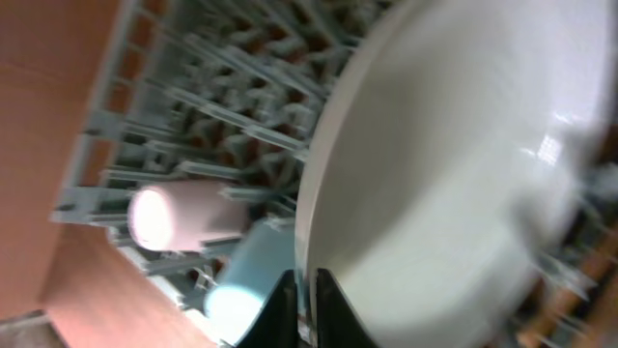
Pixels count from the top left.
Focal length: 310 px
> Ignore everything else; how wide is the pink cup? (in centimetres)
Just about 6.1 centimeters.
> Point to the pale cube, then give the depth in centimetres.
I'd need a view that shows the pale cube, and this one doesn't.
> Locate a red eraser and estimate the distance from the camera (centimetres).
I don't see a red eraser.
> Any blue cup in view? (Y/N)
Y
